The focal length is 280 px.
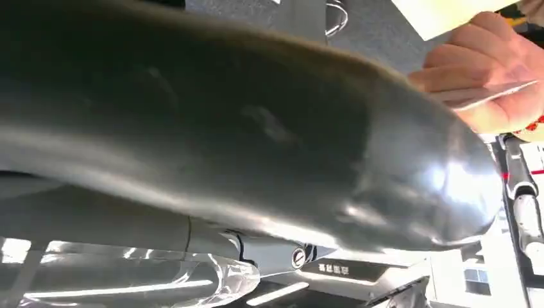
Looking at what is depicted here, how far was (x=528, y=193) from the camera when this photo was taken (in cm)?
135.8

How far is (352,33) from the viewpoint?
1805 millimetres

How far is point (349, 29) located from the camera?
1764 mm

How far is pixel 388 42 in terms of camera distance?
1.934 metres

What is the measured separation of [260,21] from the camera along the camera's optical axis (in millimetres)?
1615

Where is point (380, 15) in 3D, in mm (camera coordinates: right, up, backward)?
(648, 845, -1652)

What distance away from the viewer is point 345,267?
515.1 cm

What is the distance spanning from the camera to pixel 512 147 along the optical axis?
1.421 m

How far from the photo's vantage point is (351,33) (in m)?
1.805

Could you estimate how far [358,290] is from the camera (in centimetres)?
466.9
